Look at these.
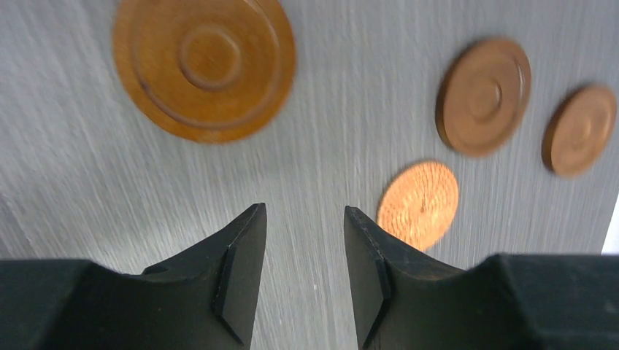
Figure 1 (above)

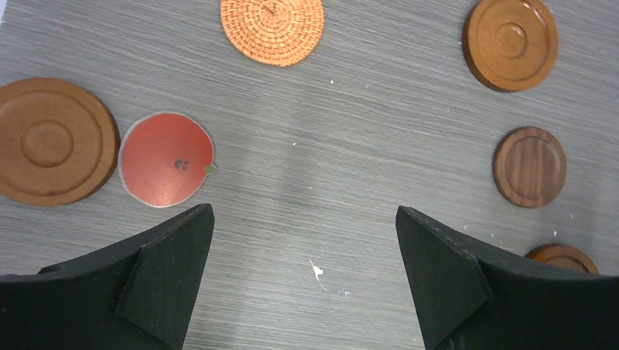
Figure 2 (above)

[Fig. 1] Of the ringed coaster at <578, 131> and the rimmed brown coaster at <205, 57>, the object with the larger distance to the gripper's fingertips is the ringed coaster.
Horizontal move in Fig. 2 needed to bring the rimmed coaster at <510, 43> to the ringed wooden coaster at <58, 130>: left.
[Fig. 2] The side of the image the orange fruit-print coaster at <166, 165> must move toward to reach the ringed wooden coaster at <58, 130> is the left.
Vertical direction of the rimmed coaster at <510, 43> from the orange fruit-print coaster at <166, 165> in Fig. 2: up
